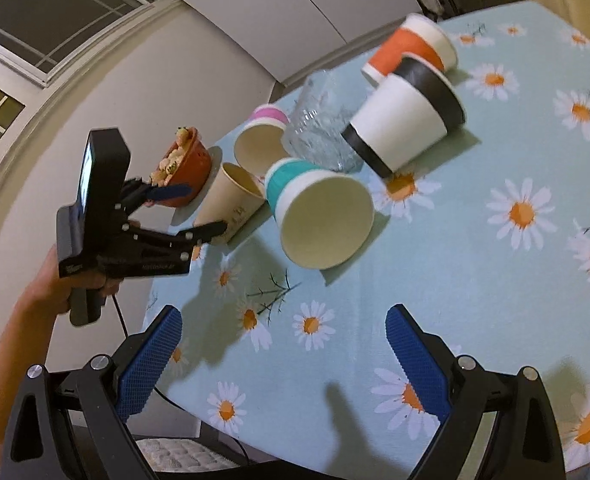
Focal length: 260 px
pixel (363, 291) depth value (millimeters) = 189
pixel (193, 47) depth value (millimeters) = 979
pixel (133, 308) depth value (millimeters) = 633
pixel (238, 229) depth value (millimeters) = 331
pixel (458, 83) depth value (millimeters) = 196
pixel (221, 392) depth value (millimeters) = 232
